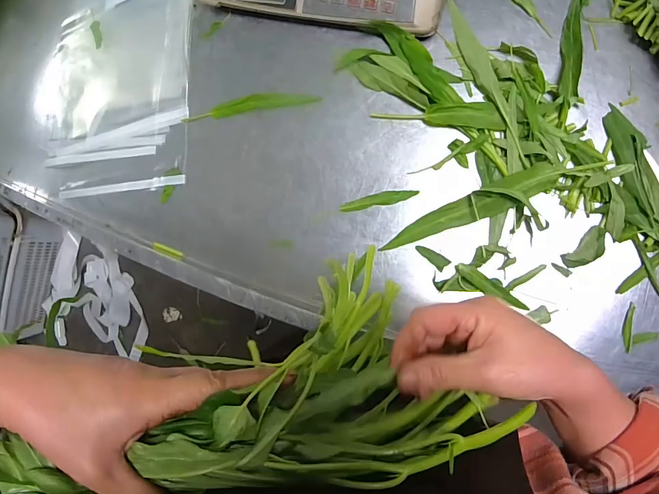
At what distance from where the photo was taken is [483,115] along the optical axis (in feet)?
1.451

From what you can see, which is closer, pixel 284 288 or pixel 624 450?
pixel 624 450

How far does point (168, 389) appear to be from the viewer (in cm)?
17.9

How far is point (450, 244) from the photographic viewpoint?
453 mm

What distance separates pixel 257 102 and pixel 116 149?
227 mm

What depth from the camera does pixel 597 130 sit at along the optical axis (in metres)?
0.414

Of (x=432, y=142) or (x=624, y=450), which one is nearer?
(x=624, y=450)

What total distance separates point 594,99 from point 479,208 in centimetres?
21.2

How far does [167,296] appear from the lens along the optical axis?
130.5 cm

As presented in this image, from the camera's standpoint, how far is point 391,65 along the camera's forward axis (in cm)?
46.2

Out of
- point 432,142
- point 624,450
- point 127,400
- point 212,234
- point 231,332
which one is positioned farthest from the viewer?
point 231,332

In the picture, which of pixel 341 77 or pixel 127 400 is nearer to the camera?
pixel 127 400

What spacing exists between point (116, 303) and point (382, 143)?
1.257 metres

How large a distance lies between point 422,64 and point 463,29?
80mm

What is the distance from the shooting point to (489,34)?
0.447 m

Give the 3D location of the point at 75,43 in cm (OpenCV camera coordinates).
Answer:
(-43.0, -33.9, 55.0)

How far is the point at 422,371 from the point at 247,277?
30.3 cm

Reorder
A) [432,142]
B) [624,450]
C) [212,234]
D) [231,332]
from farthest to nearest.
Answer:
[231,332], [212,234], [432,142], [624,450]

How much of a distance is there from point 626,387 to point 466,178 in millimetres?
334

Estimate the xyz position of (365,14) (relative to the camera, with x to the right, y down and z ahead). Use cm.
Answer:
(4.5, -27.6, 44.3)

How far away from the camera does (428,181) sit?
456 mm

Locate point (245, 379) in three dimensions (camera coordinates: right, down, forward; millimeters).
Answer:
(-40, 65, 194)

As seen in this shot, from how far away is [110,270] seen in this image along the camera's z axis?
4.538 ft
